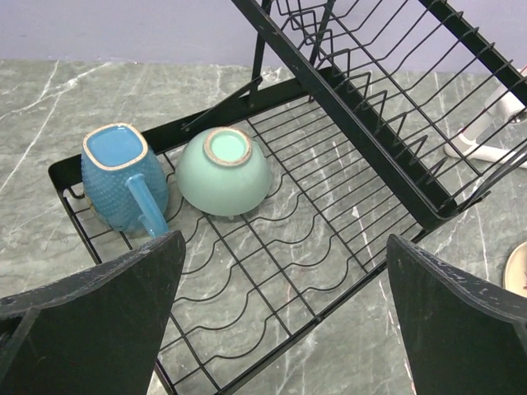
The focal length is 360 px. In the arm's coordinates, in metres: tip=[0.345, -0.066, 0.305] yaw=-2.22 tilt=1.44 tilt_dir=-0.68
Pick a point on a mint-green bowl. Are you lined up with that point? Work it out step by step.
Mint-green bowl: pixel (223, 169)
Going straight down, the gripper lands at: (227, 347)
Gap right in the picture ≈ -0.031 m
Gap up in the picture ≈ 0.173 m
Picture right, in the arm's axes = (cos(yaw), sin(yaw)) = (cos(-2.22), sin(-2.22)) = (-0.605, -0.797)
Picture up, in the arm's axes = (-sin(yaw), cos(yaw)) = (0.797, -0.605)
Move = gap right · picture right + gap up · picture up = -0.031 · (-0.605, -0.797) + 0.173 · (0.797, -0.605) = (0.157, -0.080) m
New position = tip + move = (0.345, -0.066) + (0.157, -0.080) = (0.502, -0.146) m
Length of the move = √(0.157² + (-0.080)²) = 0.176 m
Lined up (within 0.02 m)? 0.176 ≥ 0.02, so no
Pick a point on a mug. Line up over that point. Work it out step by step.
Mug: pixel (126, 189)
Going straight down, the gripper lands at: (227, 347)
Gap right in the picture ≈ -0.115 m
Gap up in the picture ≈ 0.116 m
Picture right, in the arm's axes = (cos(yaw), sin(yaw)) = (cos(-2.22), sin(-2.22)) = (-0.605, -0.797)
Picture up, in the arm's axes = (-sin(yaw), cos(yaw)) = (0.797, -0.605)
Move = gap right · picture right + gap up · picture up = -0.115 · (-0.605, -0.797) + 0.116 · (0.797, -0.605) = (0.162, 0.021) m
New position = tip + move = (0.345, -0.066) + (0.162, 0.021) = (0.507, -0.045) m
Length of the move = √(0.162² + 0.021²) = 0.163 m
Lined up to begin with (within 0.02 m)? 0.163 ≥ 0.02, so no
